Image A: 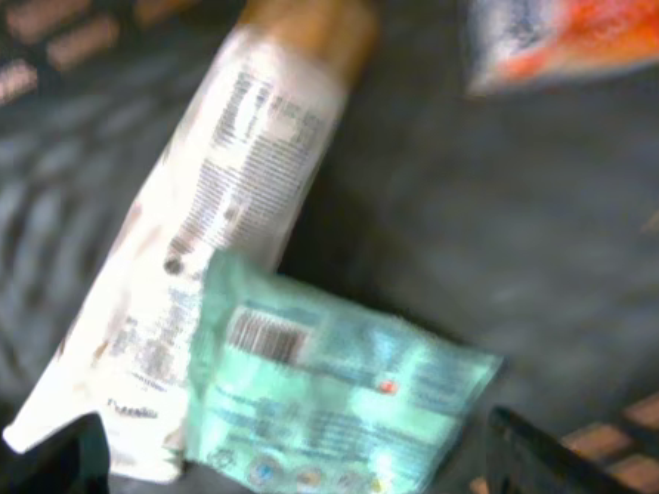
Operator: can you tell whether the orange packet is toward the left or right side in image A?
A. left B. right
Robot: B
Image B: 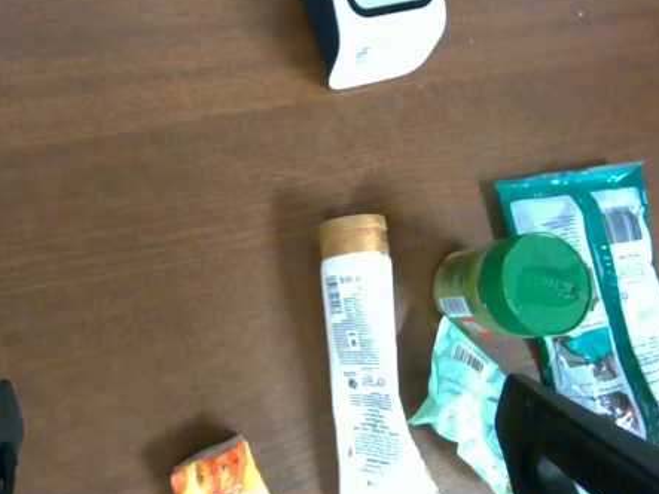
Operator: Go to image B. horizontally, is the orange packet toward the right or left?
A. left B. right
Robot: A
